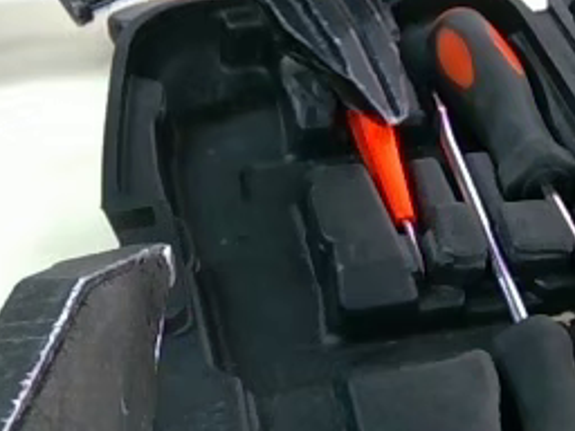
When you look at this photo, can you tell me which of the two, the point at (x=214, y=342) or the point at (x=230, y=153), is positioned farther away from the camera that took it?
The point at (x=230, y=153)
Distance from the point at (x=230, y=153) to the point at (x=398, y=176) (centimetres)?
5.9cm
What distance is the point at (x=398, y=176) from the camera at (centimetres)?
25.0cm
